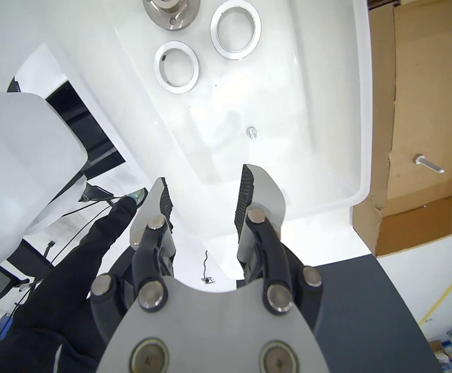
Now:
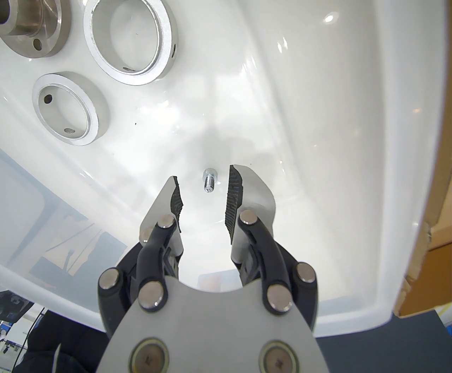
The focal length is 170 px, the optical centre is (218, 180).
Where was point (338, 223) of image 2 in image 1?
[332, 181]
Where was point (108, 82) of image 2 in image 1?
[207, 55]
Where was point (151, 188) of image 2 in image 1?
[207, 137]
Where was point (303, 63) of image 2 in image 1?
[321, 63]
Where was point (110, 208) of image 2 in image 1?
[167, 154]
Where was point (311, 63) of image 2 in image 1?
[326, 63]
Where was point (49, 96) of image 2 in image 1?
[164, 56]
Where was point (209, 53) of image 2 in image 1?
[273, 49]
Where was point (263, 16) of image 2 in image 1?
[305, 34]
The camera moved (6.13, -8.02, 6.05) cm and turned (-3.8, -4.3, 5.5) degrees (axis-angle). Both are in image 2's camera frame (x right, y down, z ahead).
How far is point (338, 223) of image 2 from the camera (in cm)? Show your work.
In image 1: (332, 181)
Lens distortion: too large to triangulate
Depth by eye ≈ 18.0 cm
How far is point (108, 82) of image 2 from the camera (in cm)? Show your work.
In image 1: (207, 55)
Lens distortion: small
With the camera's turn undone = (207, 55) rotated by (3.8, 4.3, -5.5) degrees = (206, 39)
Parallax in x = 206 - 108 = 98 px
Pixels from centre = 206 - 218 = -12 px
Depth = (focal length · move right - pixels from centre · move ahead) / parallax = (170 · 6.13 - (-12) · 6.05) / 98 = (1042.1 - (-72.6)) / 98 = 1114.7 / 98 = 11.4 cm
